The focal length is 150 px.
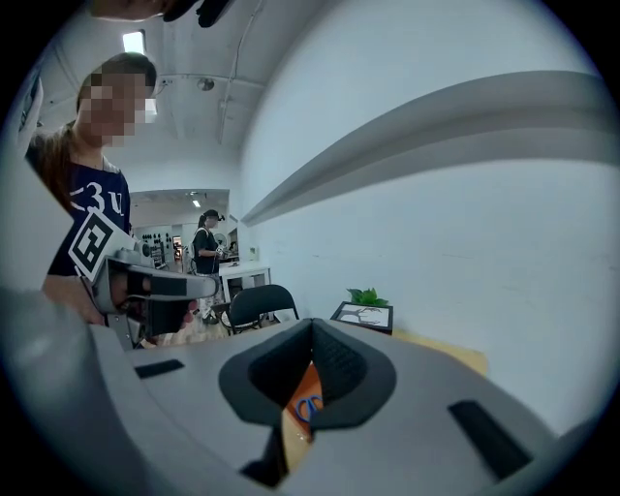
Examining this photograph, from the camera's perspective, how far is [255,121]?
157.9 cm

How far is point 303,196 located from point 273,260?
911 mm

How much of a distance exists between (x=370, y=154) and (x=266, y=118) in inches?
51.65

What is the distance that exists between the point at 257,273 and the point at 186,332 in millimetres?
1301

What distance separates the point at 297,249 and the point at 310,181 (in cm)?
52.1

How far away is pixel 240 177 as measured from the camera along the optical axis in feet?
8.227

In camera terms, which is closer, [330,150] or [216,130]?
[330,150]

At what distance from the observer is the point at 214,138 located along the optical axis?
7.468ft

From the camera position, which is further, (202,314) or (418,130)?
(202,314)

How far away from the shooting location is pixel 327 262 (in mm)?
875

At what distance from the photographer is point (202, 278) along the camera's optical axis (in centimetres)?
15.4

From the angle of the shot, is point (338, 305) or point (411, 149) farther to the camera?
point (338, 305)

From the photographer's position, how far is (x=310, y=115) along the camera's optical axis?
2.018 feet

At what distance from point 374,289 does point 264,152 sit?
1.460 metres

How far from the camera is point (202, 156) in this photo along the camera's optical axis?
7.273 feet

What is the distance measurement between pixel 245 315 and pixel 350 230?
2.704ft

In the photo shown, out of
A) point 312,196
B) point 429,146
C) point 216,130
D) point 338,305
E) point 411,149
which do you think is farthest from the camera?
point 216,130

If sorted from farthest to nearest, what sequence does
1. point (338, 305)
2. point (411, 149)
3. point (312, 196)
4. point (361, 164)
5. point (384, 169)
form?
point (312, 196) → point (338, 305) → point (361, 164) → point (384, 169) → point (411, 149)

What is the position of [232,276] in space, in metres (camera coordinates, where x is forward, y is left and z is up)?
(1.576, 0.938, -0.329)

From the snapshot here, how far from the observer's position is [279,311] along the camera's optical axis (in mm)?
1719

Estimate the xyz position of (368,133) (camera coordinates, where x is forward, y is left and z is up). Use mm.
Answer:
(437, -204, 420)

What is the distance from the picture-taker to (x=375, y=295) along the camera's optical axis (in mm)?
607

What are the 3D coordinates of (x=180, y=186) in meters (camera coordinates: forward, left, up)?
(2.082, 2.462, 1.158)
